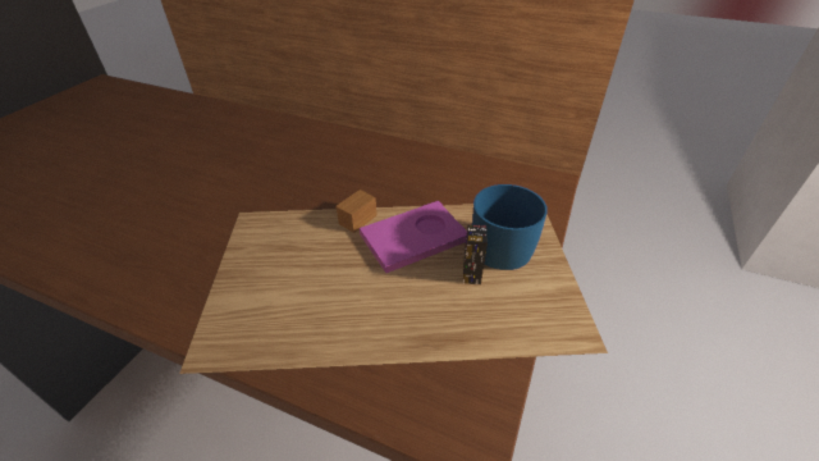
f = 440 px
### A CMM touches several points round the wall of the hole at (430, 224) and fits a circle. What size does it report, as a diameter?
~4.4 cm

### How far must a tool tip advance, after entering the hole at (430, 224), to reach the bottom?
~0.9 cm

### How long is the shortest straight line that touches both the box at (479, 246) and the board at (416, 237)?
~3.9 cm

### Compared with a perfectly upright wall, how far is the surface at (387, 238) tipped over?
~90 degrees

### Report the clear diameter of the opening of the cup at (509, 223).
~8.9 cm

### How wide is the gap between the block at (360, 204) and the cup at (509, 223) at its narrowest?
~15.0 cm

